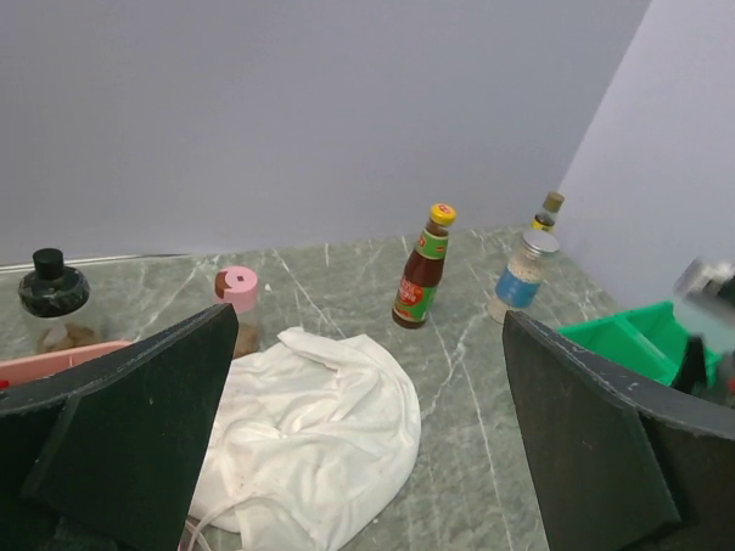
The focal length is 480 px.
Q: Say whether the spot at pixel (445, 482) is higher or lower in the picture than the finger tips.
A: lower
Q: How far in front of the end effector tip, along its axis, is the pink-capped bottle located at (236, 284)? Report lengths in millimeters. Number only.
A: 239
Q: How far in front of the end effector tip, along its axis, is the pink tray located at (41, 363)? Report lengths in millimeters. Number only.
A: 120
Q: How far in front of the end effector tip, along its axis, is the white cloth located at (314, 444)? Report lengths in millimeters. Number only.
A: 83
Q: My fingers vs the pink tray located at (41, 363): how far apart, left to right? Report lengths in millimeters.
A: 317 left
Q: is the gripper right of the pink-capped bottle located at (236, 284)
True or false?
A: true
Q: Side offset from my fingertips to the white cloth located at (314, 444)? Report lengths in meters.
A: 0.070 left
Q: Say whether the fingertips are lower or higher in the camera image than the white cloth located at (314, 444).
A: higher
